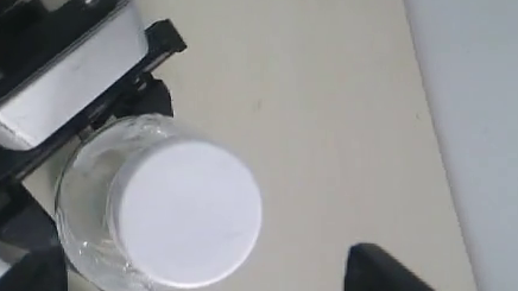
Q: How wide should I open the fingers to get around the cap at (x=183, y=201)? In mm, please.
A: 40 millimetres wide.
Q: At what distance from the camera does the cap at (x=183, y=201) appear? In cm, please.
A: Around 15.4 centimetres.
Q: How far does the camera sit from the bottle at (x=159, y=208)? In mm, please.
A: Approximately 153 millimetres.
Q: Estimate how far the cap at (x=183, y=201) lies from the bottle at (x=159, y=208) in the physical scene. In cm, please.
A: Around 0.7 centimetres.
